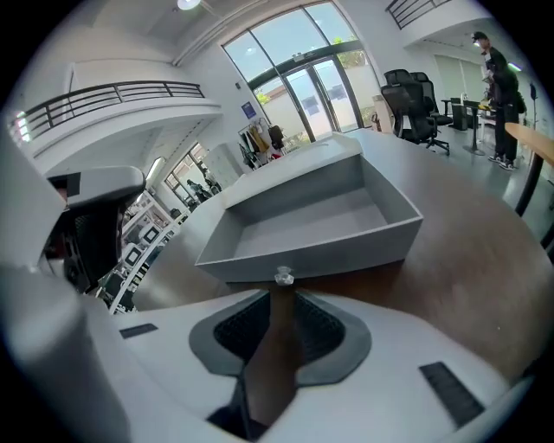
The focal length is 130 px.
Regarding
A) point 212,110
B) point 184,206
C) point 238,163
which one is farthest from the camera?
point 184,206

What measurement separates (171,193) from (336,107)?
7.672 meters

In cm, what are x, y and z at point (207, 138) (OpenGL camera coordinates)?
(-253.9, 296.5, -372.1)

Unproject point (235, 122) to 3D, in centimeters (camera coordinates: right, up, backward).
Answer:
(-141.7, 317.0, -338.2)

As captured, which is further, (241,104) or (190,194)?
(190,194)

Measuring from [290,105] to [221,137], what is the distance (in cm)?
247.5

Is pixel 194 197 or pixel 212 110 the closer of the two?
pixel 212 110

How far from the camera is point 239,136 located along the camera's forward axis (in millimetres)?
3531

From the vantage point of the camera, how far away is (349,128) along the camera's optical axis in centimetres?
339.0

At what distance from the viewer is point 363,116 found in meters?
2.967

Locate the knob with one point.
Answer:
[283,278]

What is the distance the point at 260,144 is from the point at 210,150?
80.93 inches

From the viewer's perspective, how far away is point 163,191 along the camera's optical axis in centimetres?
507.2

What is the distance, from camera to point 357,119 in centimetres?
309.9

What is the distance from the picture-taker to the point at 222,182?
4.381 metres

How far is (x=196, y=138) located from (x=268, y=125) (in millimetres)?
2690

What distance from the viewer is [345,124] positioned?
332.7cm

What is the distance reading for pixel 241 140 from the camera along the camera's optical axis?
139.86 inches
